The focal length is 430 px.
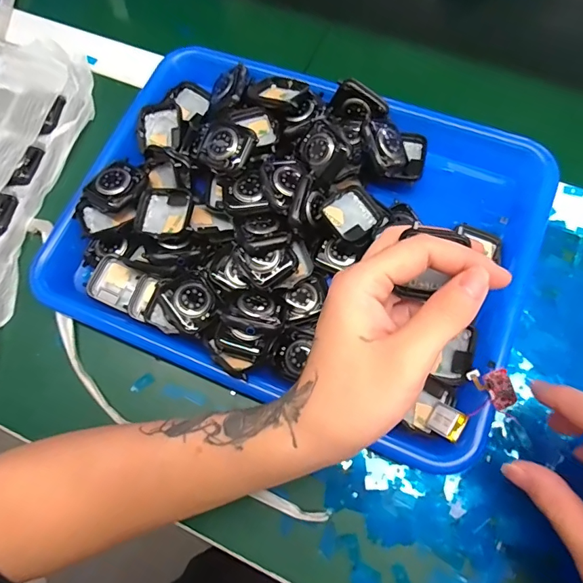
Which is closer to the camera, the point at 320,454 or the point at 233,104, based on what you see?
the point at 320,454

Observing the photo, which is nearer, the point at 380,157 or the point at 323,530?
the point at 323,530

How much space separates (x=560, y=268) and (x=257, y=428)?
256 mm

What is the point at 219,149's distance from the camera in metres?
0.314

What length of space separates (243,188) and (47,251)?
6.07 inches

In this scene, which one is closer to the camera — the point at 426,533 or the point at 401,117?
the point at 426,533

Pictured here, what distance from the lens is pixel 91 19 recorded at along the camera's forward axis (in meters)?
0.940

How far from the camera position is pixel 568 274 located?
1.034 ft

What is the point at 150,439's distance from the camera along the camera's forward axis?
23.2 centimetres

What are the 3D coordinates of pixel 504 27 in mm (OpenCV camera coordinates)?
(806, -998, 1612)

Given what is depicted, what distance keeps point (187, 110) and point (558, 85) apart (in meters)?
1.768

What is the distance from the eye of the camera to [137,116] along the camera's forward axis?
350 millimetres

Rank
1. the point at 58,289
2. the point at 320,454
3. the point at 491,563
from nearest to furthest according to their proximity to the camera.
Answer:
the point at 320,454 < the point at 491,563 < the point at 58,289

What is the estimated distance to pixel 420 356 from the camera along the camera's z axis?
0.187 m

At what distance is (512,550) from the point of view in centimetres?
26.4

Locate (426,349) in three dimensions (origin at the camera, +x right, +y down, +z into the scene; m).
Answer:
(0.059, 0.025, 0.187)

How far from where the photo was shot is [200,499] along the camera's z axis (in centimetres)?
23.1

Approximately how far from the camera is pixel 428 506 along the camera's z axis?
274 mm

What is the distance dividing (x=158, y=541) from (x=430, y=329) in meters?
0.994

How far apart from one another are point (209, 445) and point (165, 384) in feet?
0.359

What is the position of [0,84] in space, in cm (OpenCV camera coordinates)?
(-26.2, -18.6, 38.4)

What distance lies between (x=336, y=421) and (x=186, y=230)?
18.1 centimetres

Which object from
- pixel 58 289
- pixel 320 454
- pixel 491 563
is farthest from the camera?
pixel 58 289
